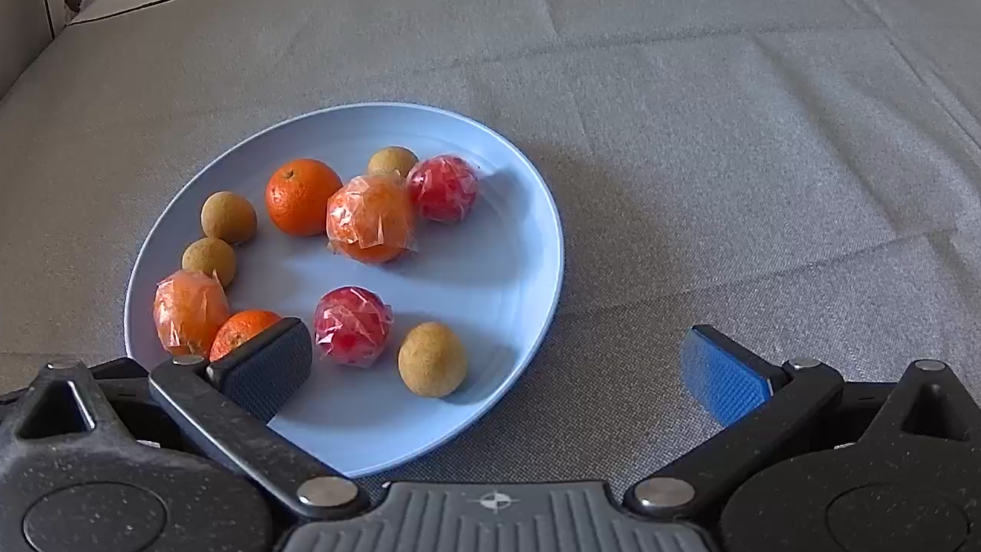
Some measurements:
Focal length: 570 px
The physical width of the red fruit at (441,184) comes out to 31 mm.
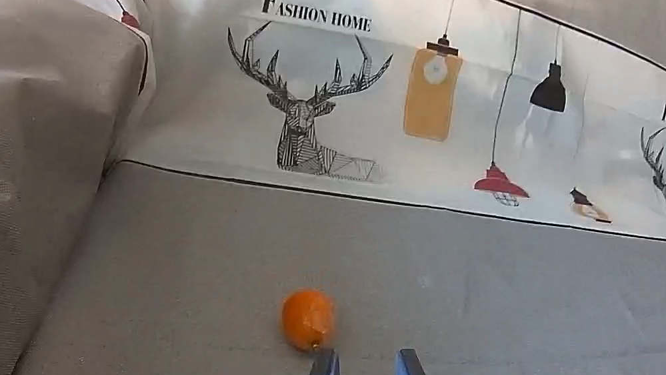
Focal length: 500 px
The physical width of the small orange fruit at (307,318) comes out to 33 mm.
